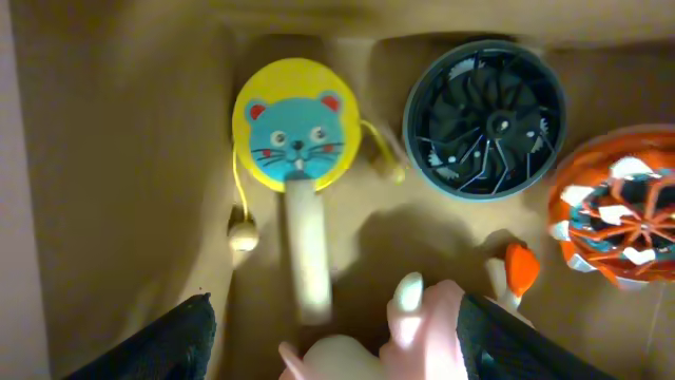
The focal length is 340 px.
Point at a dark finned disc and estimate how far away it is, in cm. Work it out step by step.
Position in the image: (484, 119)
Edge pixels: (403, 120), (565, 120)
Size in pixels = 565 - 403 = 162 px
Physical size ~ 5.3 cm
Distance from the camera = focal length * physical size / size in pixels = 340 * 5.3 / 162 = 11.1 cm
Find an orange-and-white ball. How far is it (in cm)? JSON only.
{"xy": [618, 211], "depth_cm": 11.5}
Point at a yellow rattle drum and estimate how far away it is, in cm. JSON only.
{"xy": [292, 126], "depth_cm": 13.2}
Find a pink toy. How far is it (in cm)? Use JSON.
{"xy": [416, 329], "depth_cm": 13.0}
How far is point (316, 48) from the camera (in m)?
0.135
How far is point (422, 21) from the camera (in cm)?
11.6
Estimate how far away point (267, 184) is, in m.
0.136
